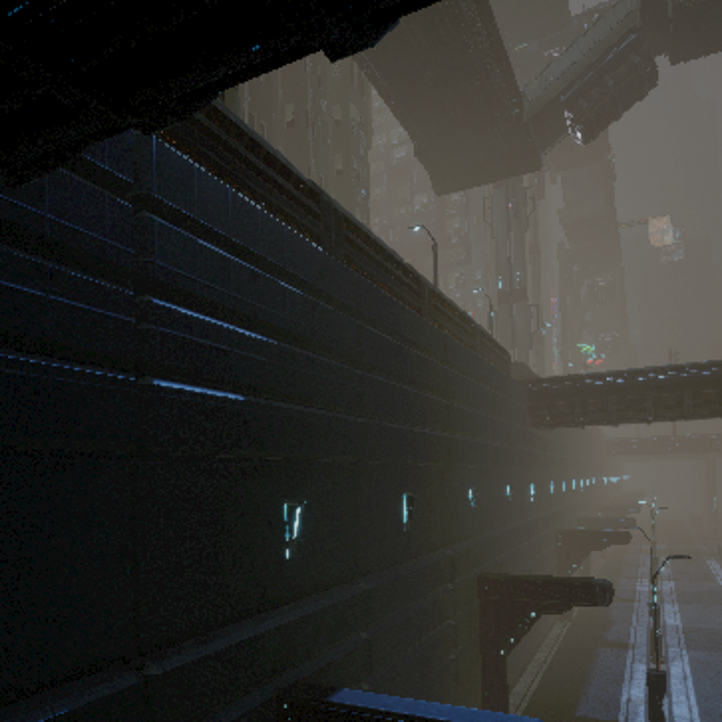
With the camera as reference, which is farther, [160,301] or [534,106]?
[534,106]

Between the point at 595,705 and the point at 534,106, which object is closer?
the point at 595,705

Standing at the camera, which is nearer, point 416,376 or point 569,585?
point 416,376

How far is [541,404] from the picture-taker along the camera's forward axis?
29.5 meters

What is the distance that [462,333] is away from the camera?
2184 cm

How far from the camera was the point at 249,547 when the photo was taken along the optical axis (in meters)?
8.53

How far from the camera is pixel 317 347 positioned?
10899 millimetres

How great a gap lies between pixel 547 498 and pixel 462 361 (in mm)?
18836

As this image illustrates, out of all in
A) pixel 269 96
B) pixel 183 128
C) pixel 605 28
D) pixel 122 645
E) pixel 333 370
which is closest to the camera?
pixel 122 645

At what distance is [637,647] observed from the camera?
29.3 m

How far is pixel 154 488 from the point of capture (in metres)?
6.90

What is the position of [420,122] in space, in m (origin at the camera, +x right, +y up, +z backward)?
(2.74, 11.88, -35.78)

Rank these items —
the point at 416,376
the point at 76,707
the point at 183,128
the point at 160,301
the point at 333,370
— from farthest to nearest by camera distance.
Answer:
the point at 416,376, the point at 333,370, the point at 183,128, the point at 160,301, the point at 76,707

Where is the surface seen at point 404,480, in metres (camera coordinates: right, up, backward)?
(0.97, -2.79, -14.72)

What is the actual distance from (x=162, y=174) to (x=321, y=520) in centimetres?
600

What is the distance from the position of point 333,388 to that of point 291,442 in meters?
1.84

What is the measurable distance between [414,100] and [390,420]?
24.1 m

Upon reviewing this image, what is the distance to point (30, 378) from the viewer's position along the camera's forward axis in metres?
5.34

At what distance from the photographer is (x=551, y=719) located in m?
20.1

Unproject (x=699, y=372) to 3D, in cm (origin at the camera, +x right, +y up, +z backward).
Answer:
(1410, -78, -2958)

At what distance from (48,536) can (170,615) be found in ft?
6.68

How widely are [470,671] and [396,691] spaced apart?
20.1ft

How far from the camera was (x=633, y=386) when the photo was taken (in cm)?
2817
